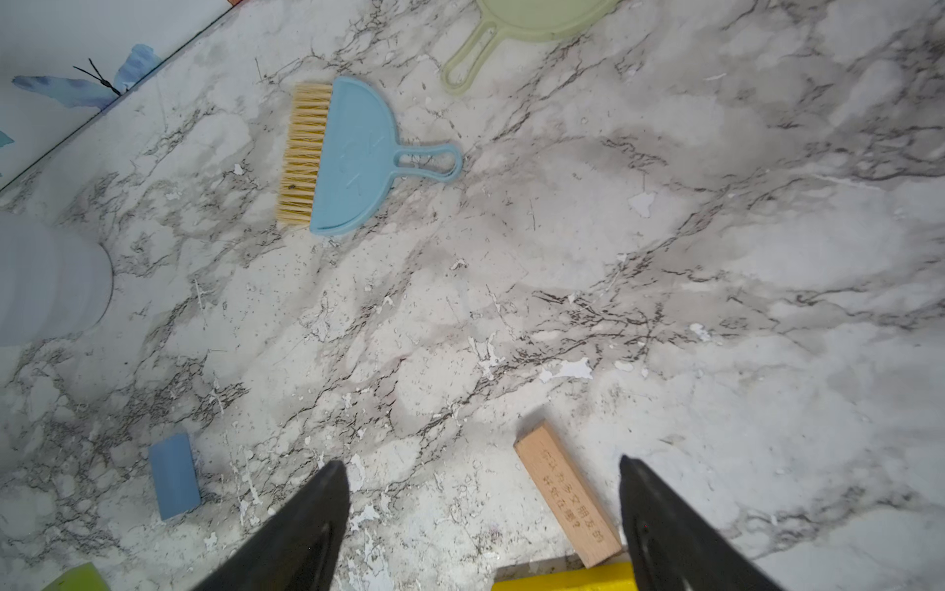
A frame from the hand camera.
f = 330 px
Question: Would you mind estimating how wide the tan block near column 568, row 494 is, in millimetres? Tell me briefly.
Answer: The tan block near column 568, row 494: about 27 mm.

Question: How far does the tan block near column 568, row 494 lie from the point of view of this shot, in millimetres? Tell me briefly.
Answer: Maybe 200 mm.

